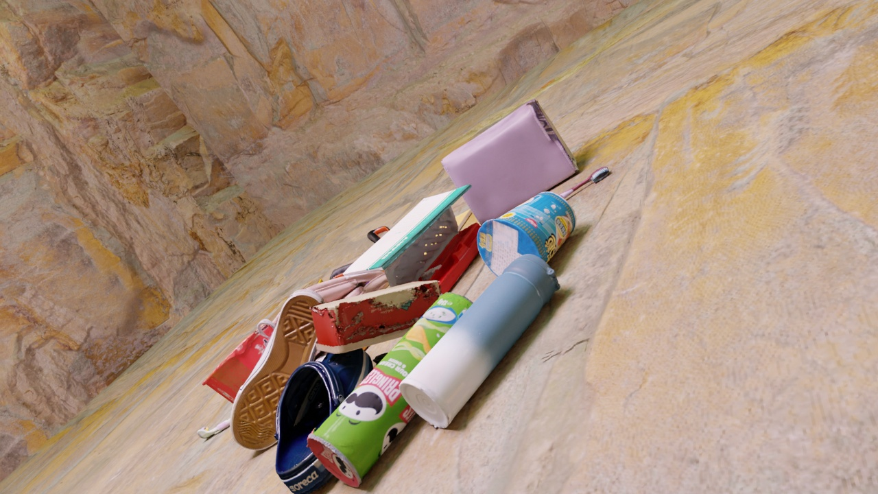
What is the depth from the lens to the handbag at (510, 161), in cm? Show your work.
Edge pixels: (464, 200), (560, 136)
Real span across the view: about 20.3 cm
Span in the image = sqrt((560 - 464)^2 + (200 - 136)^2) = 115 px
Focal length: about 630 px
Depth = focal length * real span / span in the image = 630 * 20.3 / 115 = 111.2 cm
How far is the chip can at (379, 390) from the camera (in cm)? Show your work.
Edge pixels: (464, 296), (326, 469)
Real span across the view: about 24.4 cm
Span in the image = sqrt((464 - 326)^2 + (469 - 296)^2) = 221 px
Depth = focal length * real span / span in the image = 630 * 24.4 / 221 = 69.6 cm
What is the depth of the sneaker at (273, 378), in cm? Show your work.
Edge pixels: (310, 291), (244, 447)
Real span across the view: about 24.3 cm
Span in the image = sqrt((310 - 244)^2 + (447 - 291)^2) = 169 px
Depth = focal length * real span / span in the image = 630 * 24.3 / 169 = 90.6 cm
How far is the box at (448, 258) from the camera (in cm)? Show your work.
Edge pixels: (469, 210), (423, 281)
Real span across the view: about 13.6 cm
Span in the image = sqrt((469 - 423)^2 + (281 - 210)^2) = 85 px
Depth = focal length * real span / span in the image = 630 * 13.6 / 85 = 100.8 cm
